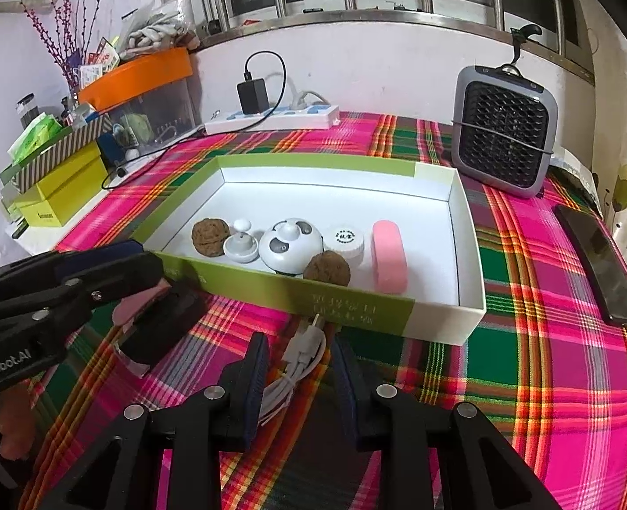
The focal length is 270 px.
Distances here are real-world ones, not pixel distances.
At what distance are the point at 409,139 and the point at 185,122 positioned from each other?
496mm

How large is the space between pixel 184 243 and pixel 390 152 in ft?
0.876

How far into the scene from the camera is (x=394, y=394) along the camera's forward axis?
0.243 ft

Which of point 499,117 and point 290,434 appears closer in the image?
point 290,434

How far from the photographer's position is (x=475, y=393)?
4.34 inches

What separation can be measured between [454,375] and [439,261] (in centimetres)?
8.4

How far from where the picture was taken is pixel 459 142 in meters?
0.247

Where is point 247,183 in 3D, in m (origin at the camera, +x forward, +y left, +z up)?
(0.281, 0.071, 0.078)

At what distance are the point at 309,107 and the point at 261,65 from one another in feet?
0.552

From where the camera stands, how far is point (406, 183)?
9.00 inches

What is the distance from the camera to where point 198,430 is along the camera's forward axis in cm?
5.6

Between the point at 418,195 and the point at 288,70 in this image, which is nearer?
the point at 418,195

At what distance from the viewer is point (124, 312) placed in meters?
0.140

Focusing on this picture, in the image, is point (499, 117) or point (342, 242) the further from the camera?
point (499, 117)

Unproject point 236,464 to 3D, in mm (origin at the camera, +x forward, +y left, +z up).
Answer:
(97, 36, -100)

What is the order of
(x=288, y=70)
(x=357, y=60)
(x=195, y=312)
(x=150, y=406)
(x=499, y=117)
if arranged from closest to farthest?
(x=150, y=406) < (x=195, y=312) < (x=499, y=117) < (x=357, y=60) < (x=288, y=70)

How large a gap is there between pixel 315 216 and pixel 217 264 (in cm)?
10.5

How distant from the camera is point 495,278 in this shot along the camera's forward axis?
0.163 meters

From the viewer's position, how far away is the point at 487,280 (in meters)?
0.163

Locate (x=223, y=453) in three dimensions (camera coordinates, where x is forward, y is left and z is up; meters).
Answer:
(0.100, 0.043, -0.097)

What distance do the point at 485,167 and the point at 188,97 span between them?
0.615 meters

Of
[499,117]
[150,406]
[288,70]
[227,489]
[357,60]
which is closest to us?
[227,489]

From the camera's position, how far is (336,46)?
39.9 cm
